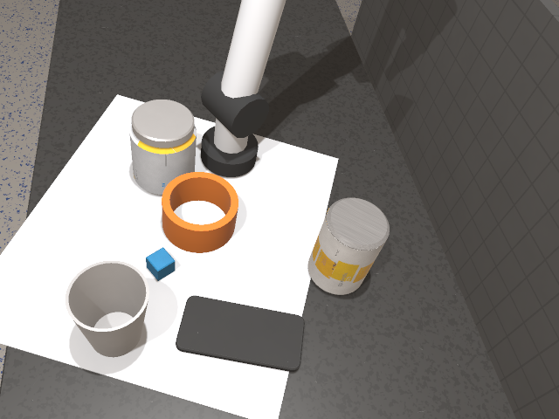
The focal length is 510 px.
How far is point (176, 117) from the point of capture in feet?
2.092

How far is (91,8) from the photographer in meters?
0.931

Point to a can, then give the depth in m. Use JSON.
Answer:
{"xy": [348, 245], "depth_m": 0.556}

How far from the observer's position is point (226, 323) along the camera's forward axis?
0.582 meters

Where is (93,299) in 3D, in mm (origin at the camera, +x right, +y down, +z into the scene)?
(-197, 96, 539)

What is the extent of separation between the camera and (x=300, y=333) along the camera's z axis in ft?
1.932

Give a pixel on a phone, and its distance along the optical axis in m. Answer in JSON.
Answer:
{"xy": [241, 333], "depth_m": 0.577}

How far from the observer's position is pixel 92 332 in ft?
1.550

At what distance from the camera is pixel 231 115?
0.637 meters

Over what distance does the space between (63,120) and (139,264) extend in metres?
0.277

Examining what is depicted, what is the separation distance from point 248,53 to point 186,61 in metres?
0.319

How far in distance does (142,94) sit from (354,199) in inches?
16.20

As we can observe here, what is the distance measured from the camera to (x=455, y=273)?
0.903 metres

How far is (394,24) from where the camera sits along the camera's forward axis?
3.593 feet

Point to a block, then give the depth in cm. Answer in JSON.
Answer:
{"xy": [161, 264], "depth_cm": 59.7}

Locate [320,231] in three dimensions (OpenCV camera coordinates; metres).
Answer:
(0.049, 0.026, 0.597)

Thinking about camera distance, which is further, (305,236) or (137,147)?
(305,236)

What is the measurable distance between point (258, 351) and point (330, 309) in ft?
0.363

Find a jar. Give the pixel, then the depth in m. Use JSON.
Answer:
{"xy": [162, 143], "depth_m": 0.613}

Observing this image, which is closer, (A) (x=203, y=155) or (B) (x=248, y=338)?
(B) (x=248, y=338)

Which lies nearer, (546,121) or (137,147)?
(137,147)
